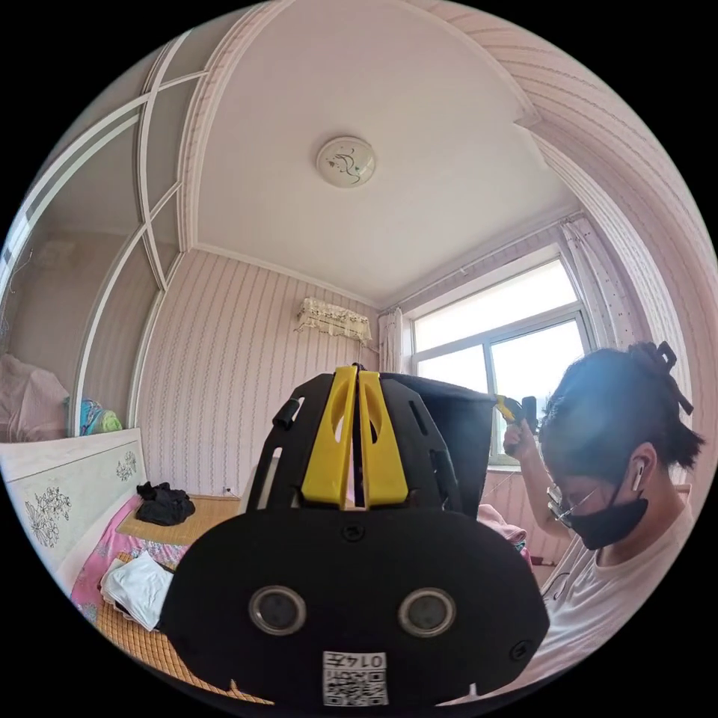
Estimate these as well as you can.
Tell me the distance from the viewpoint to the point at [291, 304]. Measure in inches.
108.6 inches
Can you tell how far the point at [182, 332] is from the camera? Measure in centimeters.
183.9 centimeters
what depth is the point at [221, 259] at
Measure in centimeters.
222.9 centimeters
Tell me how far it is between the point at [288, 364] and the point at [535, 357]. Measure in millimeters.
2972 millimeters
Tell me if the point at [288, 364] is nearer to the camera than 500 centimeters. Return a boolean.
true
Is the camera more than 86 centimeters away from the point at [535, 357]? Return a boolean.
true
